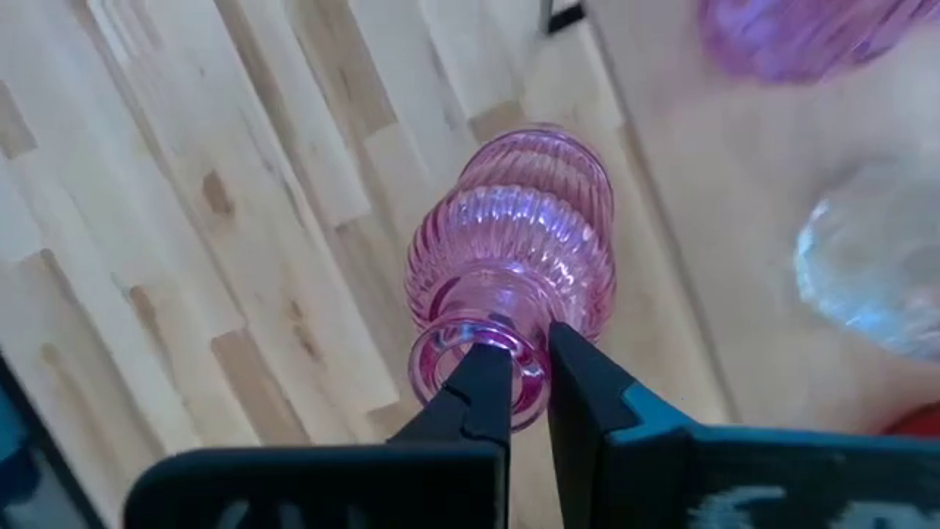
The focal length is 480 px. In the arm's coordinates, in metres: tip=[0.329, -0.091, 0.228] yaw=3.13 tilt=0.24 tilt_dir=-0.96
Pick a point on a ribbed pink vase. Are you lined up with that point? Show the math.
Ribbed pink vase: at (517, 265)
Spot straight below the gripper: (542, 238)
Error right in the picture ≈ -0.003 m
Error up in the picture ≈ 0.017 m (measured in the arm's xy plane; from this camera angle, the point appears below the landing spot)
Picture right, in the arm's axes = (cos(yaw), sin(yaw)) = (cos(3.13), sin(3.13)) = (-1.000, 0.012)
Picture up, in the arm's axes = (-sin(yaw), cos(yaw)) = (-0.012, -1.000)
Move = error right * picture right + error up * picture up = -0.003 * (-1.000, 0.012) + 0.017 * (-0.012, -1.000) = (0.003, -0.017) m
Goal = tip + move = (0.329, -0.091) + (0.003, -0.017) = (0.332, -0.108) m
Distance to move = sqrt(0.003^2 + (-0.017)^2) = 0.017 m
Lined up (within 0.02 m)? 0.017 < 0.02, so yes
